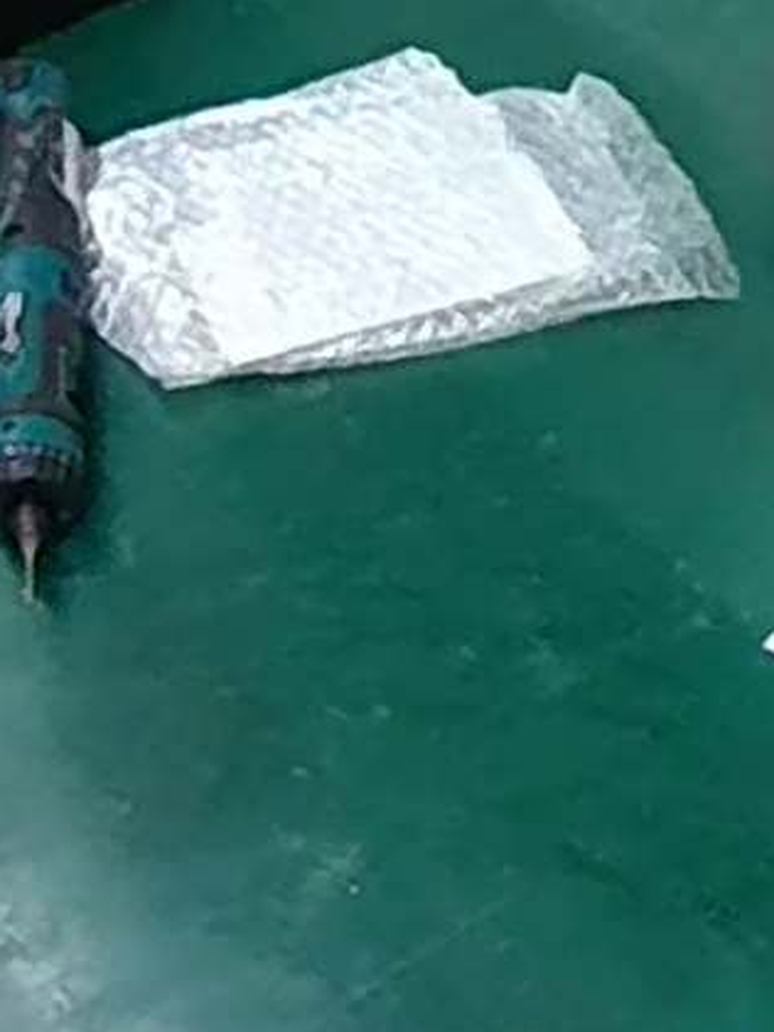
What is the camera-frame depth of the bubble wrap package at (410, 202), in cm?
71.9
